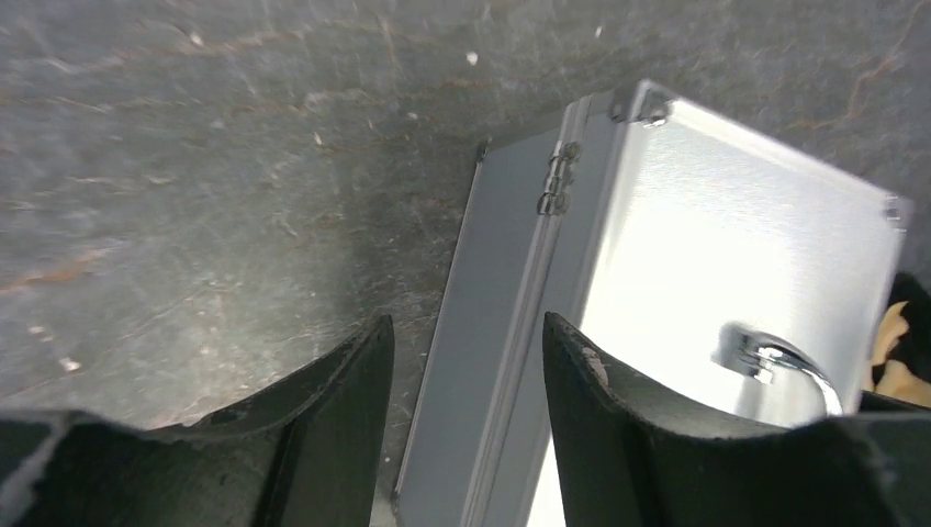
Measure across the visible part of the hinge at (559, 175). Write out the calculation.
Physical span ≈ 3.1 cm
Opposite edges: (550, 214), (567, 143)
Span in the image = sqrt((567 - 550)^2 + (214 - 143)^2) = 73 px
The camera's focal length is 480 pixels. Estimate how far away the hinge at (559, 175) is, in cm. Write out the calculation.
Distance from the camera = focal length * physical span / span in the image = 480 * 3.1 / 73 = 20.4 cm
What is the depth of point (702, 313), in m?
0.182
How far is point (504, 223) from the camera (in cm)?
24.4
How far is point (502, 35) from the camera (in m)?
0.309
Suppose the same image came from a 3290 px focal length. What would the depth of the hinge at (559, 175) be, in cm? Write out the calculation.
Distance from the camera = focal length * physical span / span in the image = 3290 * 3.1 / 73 = 139.7 cm
